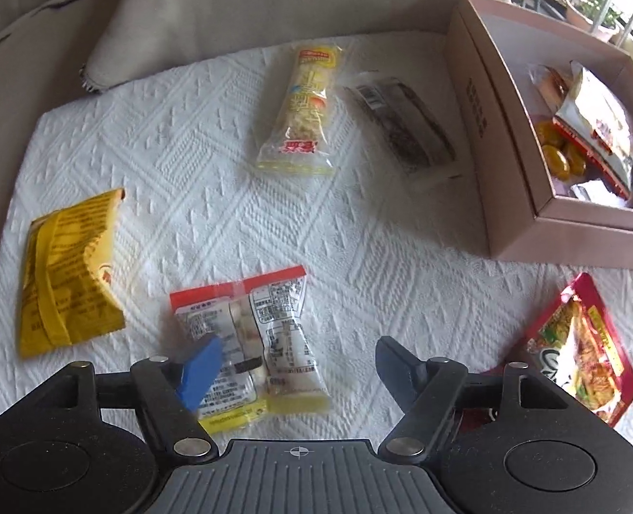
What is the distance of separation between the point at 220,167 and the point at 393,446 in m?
0.200

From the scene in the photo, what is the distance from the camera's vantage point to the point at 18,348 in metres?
0.169

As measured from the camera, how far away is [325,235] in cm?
20.2

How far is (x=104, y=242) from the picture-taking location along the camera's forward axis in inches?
7.07

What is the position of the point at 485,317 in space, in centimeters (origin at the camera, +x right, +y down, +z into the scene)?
(9.5, 3.4, 18.3)

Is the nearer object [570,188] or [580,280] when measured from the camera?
[580,280]

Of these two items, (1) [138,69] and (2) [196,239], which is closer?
(2) [196,239]

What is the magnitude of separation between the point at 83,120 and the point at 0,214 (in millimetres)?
249

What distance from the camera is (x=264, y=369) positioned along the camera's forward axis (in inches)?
6.27

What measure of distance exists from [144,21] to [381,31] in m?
0.193

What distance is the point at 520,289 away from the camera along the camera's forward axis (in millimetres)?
189

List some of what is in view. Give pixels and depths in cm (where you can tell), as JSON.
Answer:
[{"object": "open pink cardboard box", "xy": [489, 140], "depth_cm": 19.4}, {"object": "dark red spicy pouch", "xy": [586, 351], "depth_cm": 16.0}, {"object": "white textured cloth", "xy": [210, 168], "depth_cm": 22.1}, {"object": "long yellow-ended packet", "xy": [307, 111], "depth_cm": 21.1}, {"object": "yellow packet", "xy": [65, 274], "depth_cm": 16.0}, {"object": "dark clear-wrapped bar", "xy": [407, 125]}]

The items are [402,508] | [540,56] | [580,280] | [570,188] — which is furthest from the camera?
[540,56]

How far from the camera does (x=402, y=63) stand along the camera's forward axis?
257 mm

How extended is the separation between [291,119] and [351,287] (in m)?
0.108

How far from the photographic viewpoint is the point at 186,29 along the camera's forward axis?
22.9cm

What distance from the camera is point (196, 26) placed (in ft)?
0.751

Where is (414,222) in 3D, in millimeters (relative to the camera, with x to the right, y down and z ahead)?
(58, -20, 205)
